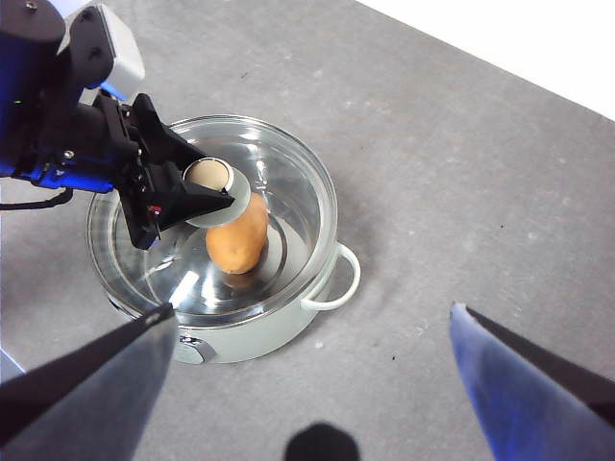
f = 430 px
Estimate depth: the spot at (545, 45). Approximately 65.7 cm
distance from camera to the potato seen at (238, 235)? Approximately 45.0 cm
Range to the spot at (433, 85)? Approximately 70.8 cm
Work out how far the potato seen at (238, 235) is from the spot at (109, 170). Approximately 14.8 cm
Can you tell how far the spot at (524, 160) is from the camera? Approximately 63.8 cm
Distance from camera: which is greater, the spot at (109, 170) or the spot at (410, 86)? The spot at (410, 86)
